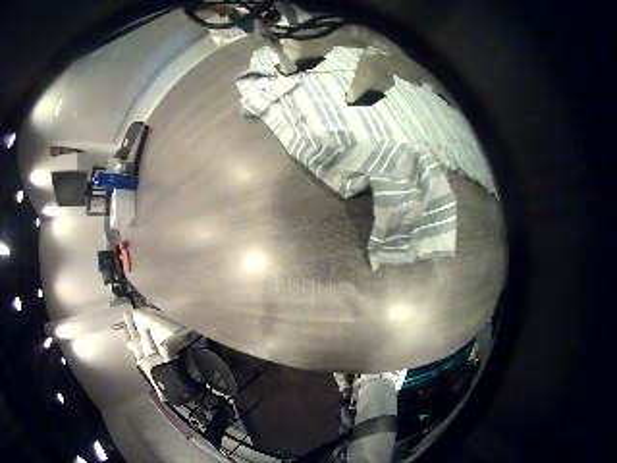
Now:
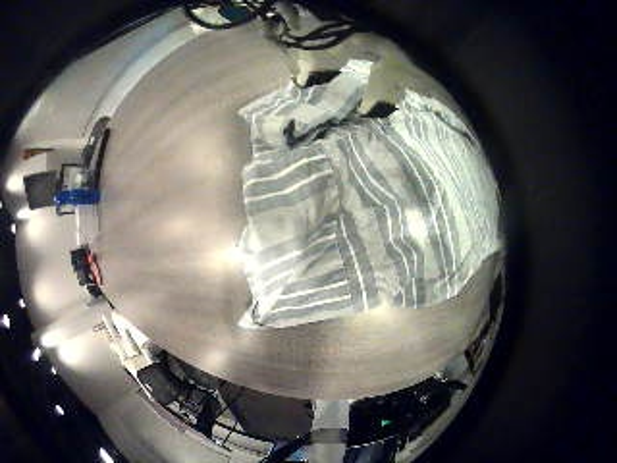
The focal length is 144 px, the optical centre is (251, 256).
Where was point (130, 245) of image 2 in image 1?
[170, 214]
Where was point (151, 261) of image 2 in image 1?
[193, 220]
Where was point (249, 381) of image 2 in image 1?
[291, 352]
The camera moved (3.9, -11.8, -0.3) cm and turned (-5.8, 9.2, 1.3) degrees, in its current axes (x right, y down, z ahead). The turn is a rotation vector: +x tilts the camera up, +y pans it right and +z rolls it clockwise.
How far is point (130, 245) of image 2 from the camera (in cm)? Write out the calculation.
Match in image 1: (170, 214)
Lens distortion: too large to triangulate
Depth ≈ 31.4 cm
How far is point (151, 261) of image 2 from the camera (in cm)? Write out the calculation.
Match in image 1: (193, 220)
Lens distortion: too large to triangulate
Depth ≈ 27.8 cm
